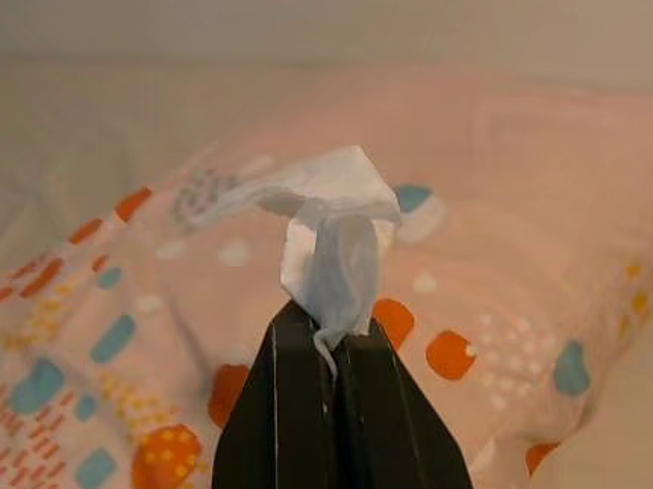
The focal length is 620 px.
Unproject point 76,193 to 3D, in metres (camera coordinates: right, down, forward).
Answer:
(-0.279, -0.058, 0.668)

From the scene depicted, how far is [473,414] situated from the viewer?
0.279 metres

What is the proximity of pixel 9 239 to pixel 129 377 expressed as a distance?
1.364ft

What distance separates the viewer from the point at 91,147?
28.68 inches

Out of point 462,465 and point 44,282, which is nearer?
point 462,465

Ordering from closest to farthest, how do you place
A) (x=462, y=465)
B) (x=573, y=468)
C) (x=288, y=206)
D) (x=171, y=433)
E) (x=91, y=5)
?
1. (x=462, y=465)
2. (x=288, y=206)
3. (x=171, y=433)
4. (x=573, y=468)
5. (x=91, y=5)

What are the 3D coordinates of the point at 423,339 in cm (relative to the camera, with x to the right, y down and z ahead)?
(4.3, 4.3, 28.8)

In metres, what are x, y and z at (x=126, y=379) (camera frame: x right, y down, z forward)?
(-0.095, 0.064, 0.287)

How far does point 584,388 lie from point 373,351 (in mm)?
258

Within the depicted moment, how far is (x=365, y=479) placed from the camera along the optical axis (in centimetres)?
6.9

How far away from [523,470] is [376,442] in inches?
10.00

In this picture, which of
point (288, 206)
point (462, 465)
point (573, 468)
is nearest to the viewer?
point (462, 465)

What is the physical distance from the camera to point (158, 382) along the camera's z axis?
28.3 centimetres

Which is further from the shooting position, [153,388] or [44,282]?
[44,282]

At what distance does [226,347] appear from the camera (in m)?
0.286

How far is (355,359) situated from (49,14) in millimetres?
912

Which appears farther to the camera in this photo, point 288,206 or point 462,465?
point 288,206

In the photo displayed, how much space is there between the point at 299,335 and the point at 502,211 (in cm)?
27.1

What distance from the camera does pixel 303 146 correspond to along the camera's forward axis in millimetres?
395

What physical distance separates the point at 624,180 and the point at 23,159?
0.651 metres

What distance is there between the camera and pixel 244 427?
2.96 inches

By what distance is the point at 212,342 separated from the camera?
0.289 metres

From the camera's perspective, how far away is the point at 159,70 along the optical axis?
2.749 ft
